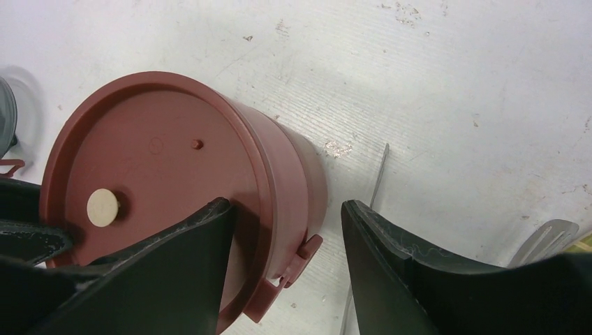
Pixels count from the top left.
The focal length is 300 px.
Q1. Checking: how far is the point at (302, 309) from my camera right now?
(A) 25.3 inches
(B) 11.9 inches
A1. (B) 11.9 inches

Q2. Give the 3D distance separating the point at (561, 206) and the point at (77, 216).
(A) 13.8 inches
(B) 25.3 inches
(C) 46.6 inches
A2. (A) 13.8 inches

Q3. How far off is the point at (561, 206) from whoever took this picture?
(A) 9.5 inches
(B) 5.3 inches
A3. (A) 9.5 inches

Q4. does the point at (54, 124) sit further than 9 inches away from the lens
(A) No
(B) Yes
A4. (B) Yes

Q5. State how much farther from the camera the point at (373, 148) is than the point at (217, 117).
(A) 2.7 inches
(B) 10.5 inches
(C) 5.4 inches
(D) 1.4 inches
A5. (C) 5.4 inches

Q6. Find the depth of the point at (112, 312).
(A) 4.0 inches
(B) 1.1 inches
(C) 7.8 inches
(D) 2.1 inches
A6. (D) 2.1 inches

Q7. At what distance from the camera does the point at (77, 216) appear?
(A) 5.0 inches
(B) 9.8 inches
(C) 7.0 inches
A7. (C) 7.0 inches

